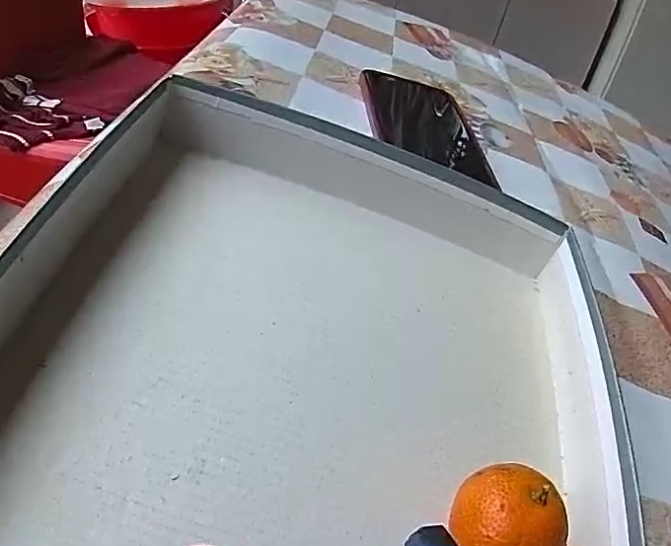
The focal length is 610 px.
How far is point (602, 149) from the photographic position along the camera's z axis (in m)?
0.534

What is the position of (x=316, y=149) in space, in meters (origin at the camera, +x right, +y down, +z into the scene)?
(-0.008, -0.059, 0.287)

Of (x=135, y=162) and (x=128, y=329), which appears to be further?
(x=135, y=162)

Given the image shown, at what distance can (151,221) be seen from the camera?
0.782ft

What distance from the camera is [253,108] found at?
27.9cm

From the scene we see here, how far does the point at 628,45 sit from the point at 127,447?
66.16 inches

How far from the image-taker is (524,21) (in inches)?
61.04

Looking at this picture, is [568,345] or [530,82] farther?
[530,82]

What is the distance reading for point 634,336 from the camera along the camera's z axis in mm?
310

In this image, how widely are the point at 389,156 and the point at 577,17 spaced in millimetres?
1552

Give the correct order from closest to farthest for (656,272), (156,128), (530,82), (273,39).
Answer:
(156,128) → (656,272) → (273,39) → (530,82)

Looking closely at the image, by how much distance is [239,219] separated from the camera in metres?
0.258

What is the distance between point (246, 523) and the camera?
155 millimetres

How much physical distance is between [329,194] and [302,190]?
14mm

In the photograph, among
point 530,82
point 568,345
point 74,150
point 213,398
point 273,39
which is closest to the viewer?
point 213,398

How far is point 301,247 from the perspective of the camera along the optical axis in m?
0.257

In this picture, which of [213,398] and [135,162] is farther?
[135,162]

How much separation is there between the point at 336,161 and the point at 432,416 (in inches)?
5.27

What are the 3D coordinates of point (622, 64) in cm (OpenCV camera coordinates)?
(80.2, -57.7, 147.0)

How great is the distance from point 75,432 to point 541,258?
236 millimetres

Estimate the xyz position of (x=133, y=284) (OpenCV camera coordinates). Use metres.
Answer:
(-0.071, 0.004, 0.209)

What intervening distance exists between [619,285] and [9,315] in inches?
12.82

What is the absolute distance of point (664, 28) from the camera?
4.502 ft
